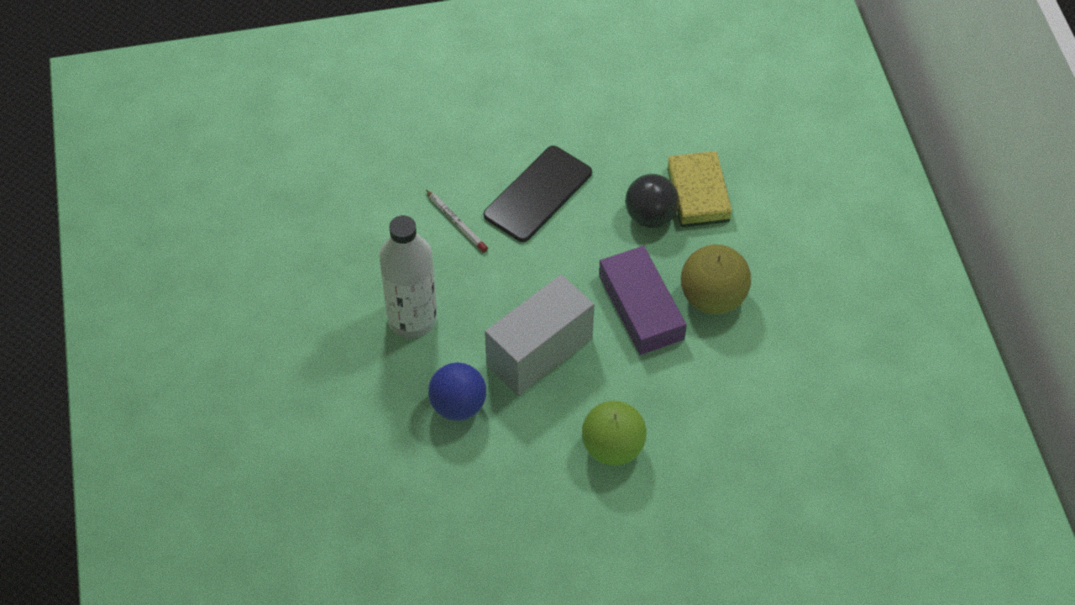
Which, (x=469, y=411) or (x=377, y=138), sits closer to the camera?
(x=469, y=411)

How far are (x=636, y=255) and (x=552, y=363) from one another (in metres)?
0.175

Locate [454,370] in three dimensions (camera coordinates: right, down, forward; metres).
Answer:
(-0.093, 0.077, 1.950)

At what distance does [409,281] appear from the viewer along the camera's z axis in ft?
6.410

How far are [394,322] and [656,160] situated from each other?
0.415 m

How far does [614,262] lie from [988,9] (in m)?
0.531

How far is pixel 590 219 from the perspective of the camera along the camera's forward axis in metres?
2.150

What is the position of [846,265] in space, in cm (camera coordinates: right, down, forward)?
(37.7, -4.6, 211.2)

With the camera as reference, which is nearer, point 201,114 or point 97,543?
point 97,543

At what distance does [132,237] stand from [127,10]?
1.543 meters

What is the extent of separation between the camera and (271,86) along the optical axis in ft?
7.452

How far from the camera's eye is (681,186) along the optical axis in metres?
2.147

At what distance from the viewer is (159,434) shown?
1979mm

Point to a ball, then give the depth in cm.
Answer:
(457, 391), 193.9 cm

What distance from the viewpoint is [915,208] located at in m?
2.160

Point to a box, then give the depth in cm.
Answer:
[539,334], 196.6 cm

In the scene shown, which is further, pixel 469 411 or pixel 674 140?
pixel 674 140

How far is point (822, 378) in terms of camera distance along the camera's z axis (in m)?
2.021

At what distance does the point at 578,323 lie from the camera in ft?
6.542
